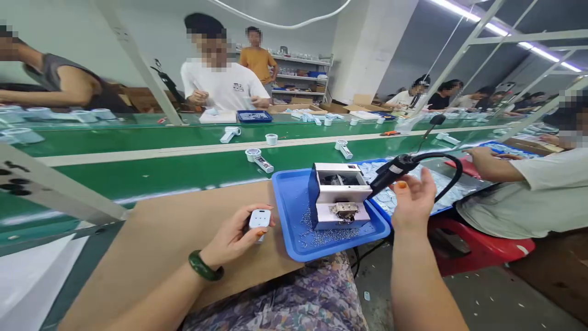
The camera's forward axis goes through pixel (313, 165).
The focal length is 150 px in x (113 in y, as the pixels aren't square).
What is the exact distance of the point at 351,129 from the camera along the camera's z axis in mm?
1271

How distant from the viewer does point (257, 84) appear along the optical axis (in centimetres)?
121.0

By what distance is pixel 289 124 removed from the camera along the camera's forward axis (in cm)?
109.2

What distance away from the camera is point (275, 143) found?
740 millimetres

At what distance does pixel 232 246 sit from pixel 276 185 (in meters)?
0.254

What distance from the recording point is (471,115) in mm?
2290

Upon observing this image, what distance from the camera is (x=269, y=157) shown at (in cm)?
75.7

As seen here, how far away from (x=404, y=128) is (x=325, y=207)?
1136 millimetres

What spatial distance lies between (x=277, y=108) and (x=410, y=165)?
5.400 ft

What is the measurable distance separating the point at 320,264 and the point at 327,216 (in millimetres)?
246

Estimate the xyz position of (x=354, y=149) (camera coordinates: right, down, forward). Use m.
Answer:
(1.281, -0.648, 4.552)

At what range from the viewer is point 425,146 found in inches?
48.45

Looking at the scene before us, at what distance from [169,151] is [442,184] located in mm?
1105

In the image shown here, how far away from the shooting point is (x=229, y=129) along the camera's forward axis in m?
0.766

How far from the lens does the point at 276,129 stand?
106.9 centimetres

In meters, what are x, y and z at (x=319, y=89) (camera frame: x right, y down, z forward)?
(0.149, -2.458, 3.579)

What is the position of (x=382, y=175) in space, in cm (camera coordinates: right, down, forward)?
(14.5, 2.9, 30.5)

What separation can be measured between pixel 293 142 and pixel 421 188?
62.7 centimetres
